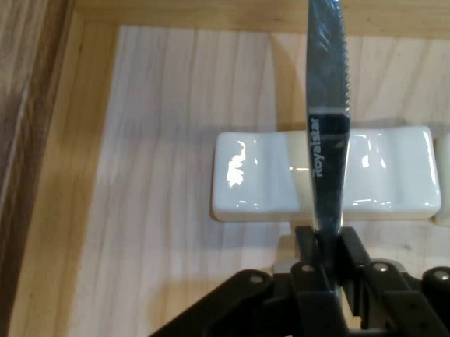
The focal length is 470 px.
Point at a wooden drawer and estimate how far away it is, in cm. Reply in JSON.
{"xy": [167, 67], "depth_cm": 26.6}
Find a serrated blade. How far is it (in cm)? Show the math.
Pixel: (328, 117)
Opposite edges: (307, 127), (349, 126)
Size in pixels = sqrt((349 - 307)^2 + (127 - 126)^2) = 42 px
Actual size: about 1.4 cm
Depth = focal length * actual size / size in pixels = 470 * 1.4 / 42 = 15.7 cm
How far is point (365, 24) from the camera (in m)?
0.246
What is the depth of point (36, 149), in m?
0.152
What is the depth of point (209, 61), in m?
0.264
